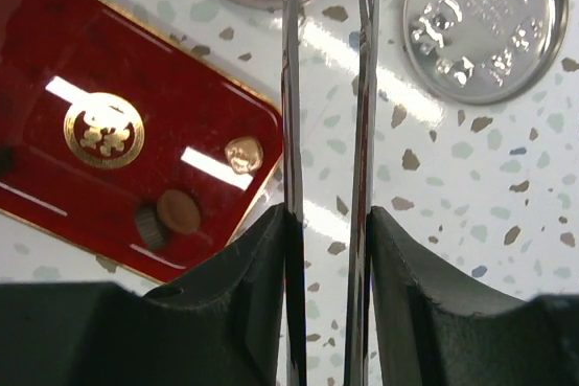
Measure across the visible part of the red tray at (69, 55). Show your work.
Physical size ~ 16.3 cm
Edges: (31, 223), (147, 29)
Apparent size = sqrt((147 - 31)**2 + (223 - 29)**2) = 226 px
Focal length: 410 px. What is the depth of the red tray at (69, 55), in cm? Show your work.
Depth = focal length * physical size / apparent size = 410 * 16.3 / 226 = 29.6 cm
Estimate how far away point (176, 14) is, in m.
0.29
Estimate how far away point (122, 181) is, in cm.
31.2
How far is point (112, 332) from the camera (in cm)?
3.4
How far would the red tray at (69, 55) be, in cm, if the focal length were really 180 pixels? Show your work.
Depth = focal length * physical size / apparent size = 180 * 16.3 / 226 = 13.0 cm
